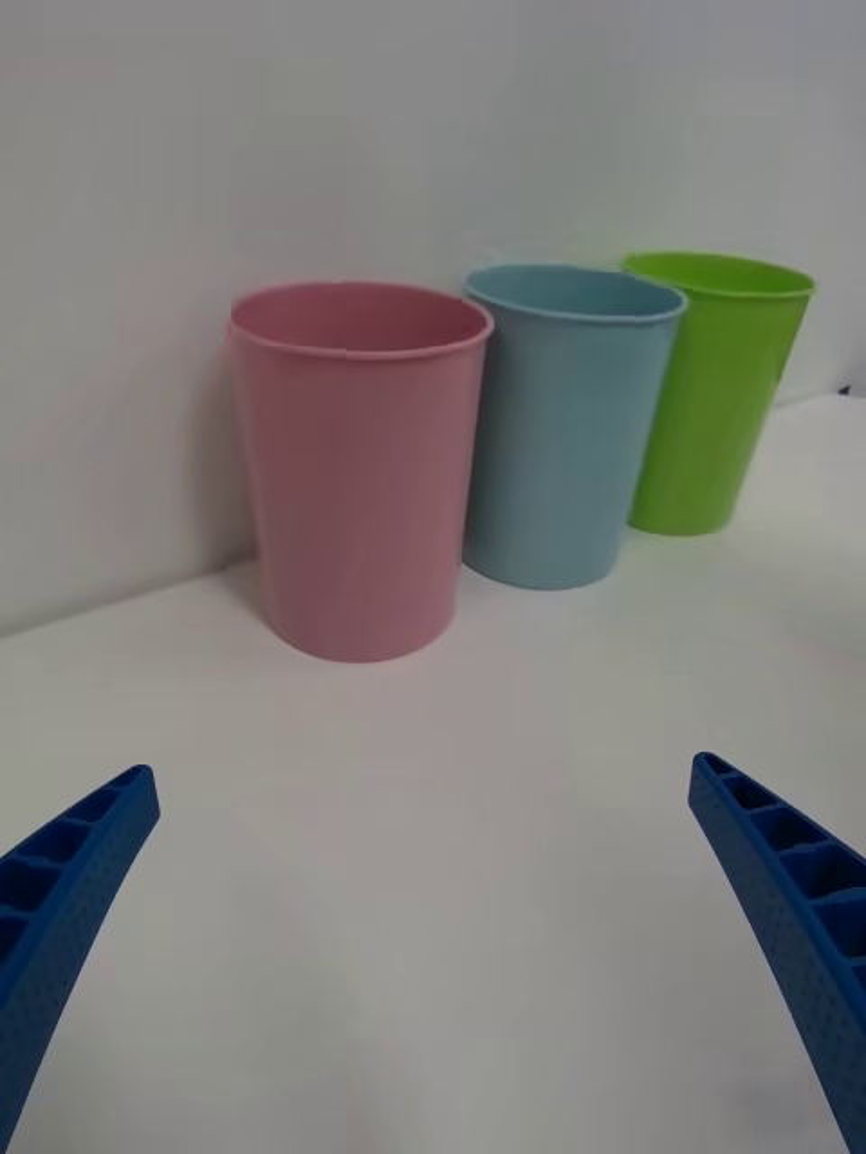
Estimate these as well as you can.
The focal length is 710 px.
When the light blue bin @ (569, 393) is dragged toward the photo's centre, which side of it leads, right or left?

left

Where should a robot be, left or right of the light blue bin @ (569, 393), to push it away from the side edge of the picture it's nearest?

right

